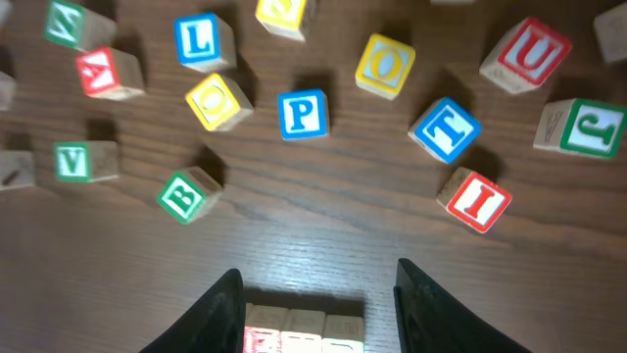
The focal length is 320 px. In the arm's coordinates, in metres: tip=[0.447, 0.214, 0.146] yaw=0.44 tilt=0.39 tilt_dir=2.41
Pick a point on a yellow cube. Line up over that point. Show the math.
Yellow cube: at (284, 15)
Where the gripper would land: (342, 207)
Error right in the picture ~ -0.036 m
Error up in the picture ~ 0.130 m
Picture right, in the arm's axes = (cos(yaw), sin(yaw)) = (cos(0.44), sin(0.44)) = (0.905, 0.426)
Picture up, in the arm's axes = (-sin(yaw), cos(yaw)) = (-0.426, 0.905)
Move = error right * picture right + error up * picture up = -0.036 * (0.905, 0.426) + 0.130 * (-0.426, 0.905) = (-0.088, 0.102) m
Goal = tip + move = (0.447, 0.214) + (-0.088, 0.102) = (0.359, 0.316) m
Length of the move = sqrt((-0.088)**2 + 0.102**2) = 0.135 m
Already lined up (within 0.02 m)? 0.135 >= 0.02, so no
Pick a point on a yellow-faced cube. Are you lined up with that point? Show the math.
Yellow-faced cube: at (218, 102)
Where the gripper would land: (342, 207)
Error right in the picture ~ -0.083 m
Error up in the picture ~ 0.075 m
Picture right, in the arm's axes = (cos(yaw), sin(yaw)) = (cos(0.44), sin(0.44)) = (0.905, 0.426)
Picture up, in the arm's axes = (-sin(yaw), cos(yaw)) = (-0.426, 0.905)
Move = error right * picture right + error up * picture up = -0.083 * (0.905, 0.426) + 0.075 * (-0.426, 0.905) = (-0.107, 0.033) m
Goal = tip + move = (0.447, 0.214) + (-0.107, 0.033) = (0.340, 0.247) m
Length of the move = sqrt((-0.107)**2 + 0.033**2) = 0.112 m
Lined up (within 0.02 m)? 0.112 >= 0.02, so no
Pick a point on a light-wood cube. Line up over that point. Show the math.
Light-wood cube: at (16, 160)
Where the gripper would land: (342, 207)
Error right in the picture ~ -0.275 m
Error up in the picture ~ 0.035 m
Picture right, in the arm's axes = (cos(yaw), sin(yaw)) = (cos(0.44), sin(0.44)) = (0.905, 0.426)
Picture up, in the arm's axes = (-sin(yaw), cos(yaw)) = (-0.426, 0.905)
Move = error right * picture right + error up * picture up = -0.275 * (0.905, 0.426) + 0.035 * (-0.426, 0.905) = (-0.264, -0.085) m
Goal = tip + move = (0.447, 0.214) + (-0.264, -0.085) = (0.183, 0.129) m
Length of the move = sqrt((-0.264)**2 + (-0.085)**2) = 0.277 m
Already lined up (within 0.02 m)? 0.277 >= 0.02, so no
